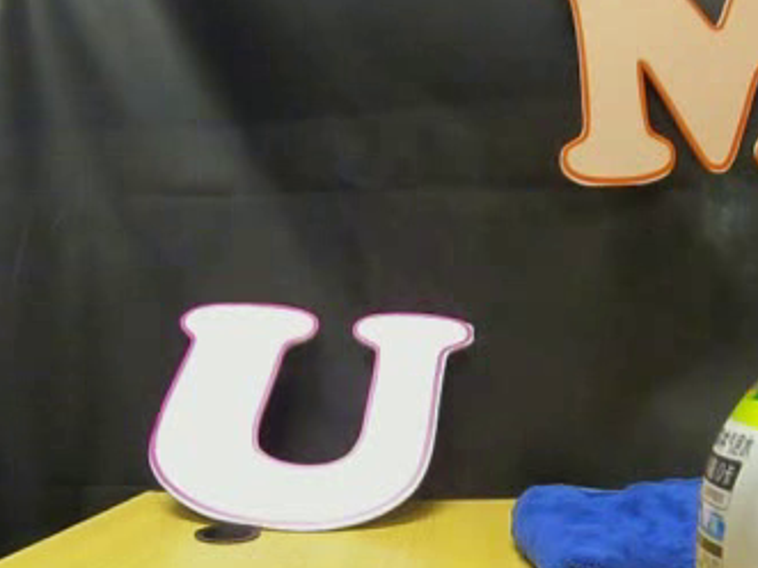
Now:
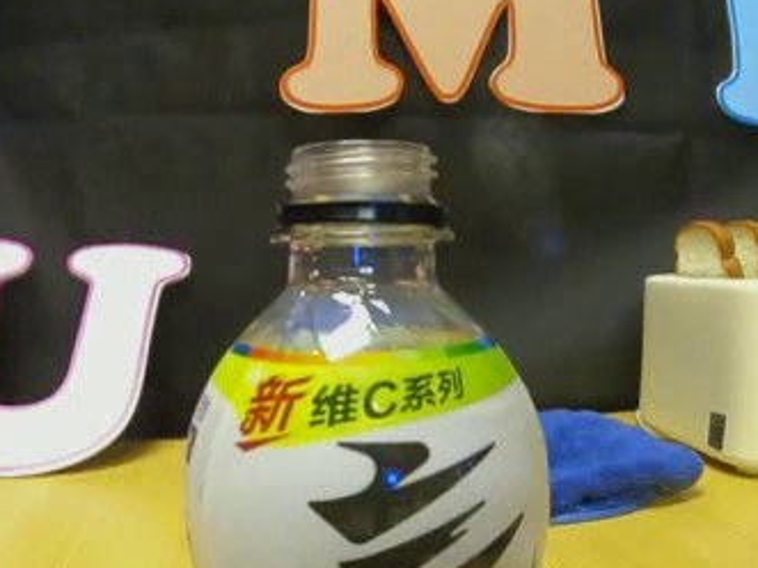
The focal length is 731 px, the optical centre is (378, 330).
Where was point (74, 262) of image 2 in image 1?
[359, 329]
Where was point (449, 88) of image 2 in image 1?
[718, 158]
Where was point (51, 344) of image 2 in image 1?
[341, 407]
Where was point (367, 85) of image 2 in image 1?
[642, 158]
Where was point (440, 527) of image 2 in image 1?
out of view
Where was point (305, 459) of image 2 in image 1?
out of view
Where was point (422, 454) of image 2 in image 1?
out of view
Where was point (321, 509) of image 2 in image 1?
out of view
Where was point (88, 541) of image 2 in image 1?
out of view
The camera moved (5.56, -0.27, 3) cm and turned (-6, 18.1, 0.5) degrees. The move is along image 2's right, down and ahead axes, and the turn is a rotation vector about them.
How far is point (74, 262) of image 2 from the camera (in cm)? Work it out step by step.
In image 1: (359, 329)
Lens distortion: too large to triangulate
Estimated depth ≈ 72.3 cm
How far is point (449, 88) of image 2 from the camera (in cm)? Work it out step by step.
In image 1: (718, 158)
Lens distortion: too large to triangulate
Estimated depth ≈ 73.5 cm
